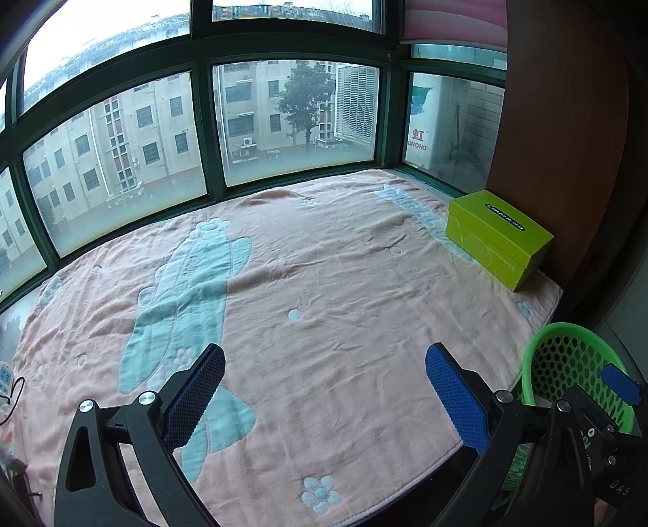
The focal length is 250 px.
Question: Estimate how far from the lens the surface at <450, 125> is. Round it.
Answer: 86 cm

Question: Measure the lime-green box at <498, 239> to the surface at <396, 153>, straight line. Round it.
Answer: 63 cm

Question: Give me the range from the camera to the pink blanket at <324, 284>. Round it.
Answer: 39 cm

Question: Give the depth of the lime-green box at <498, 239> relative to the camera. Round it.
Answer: 36 cm

